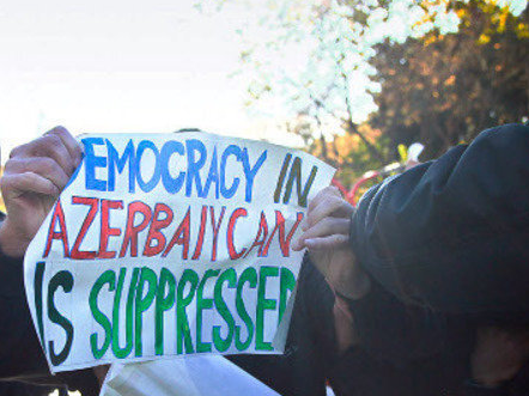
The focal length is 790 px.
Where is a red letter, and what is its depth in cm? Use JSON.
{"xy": [84, 226], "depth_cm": 90.4}
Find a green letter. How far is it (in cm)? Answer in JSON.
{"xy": [58, 317], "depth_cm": 87.3}
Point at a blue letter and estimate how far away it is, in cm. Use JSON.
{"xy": [194, 164], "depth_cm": 98.6}
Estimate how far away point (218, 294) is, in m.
0.989
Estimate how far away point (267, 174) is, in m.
1.029
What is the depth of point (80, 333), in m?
0.885
